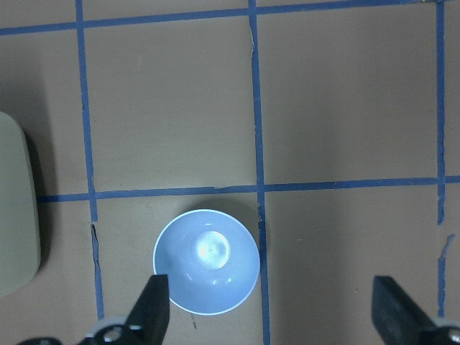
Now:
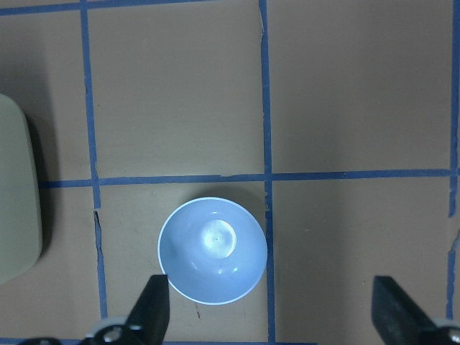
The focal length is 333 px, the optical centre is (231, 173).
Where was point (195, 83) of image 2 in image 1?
[188, 98]
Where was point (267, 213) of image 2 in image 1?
[259, 223]
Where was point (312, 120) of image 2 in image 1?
[302, 132]
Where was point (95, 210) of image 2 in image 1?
[92, 224]
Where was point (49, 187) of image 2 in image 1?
[47, 202]
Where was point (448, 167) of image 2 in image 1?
[436, 176]
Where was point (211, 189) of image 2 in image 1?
[205, 201]
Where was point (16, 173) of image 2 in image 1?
[14, 188]
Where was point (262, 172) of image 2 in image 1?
[255, 183]
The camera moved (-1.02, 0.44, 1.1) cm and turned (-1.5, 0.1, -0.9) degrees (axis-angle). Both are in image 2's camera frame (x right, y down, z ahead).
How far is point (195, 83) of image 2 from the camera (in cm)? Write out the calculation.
Same point in image 1: (188, 98)
Lens distortion: small
With the camera's turn undone = (188, 98) rotated by (1.5, -0.1, 0.9) degrees = (188, 88)
Shift in x = 188 - 195 = -7 px, too small to triangulate
Estimated depth: about 44.7 cm
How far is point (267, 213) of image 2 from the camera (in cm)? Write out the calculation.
Same point in image 1: (259, 223)
Lens distortion: small
With the camera's turn undone = (259, 223) rotated by (1.5, -0.1, 0.9) degrees = (258, 215)
Shift in x = 258 - 267 = -9 px, too small to triangulate
Estimated depth: about 45.8 cm
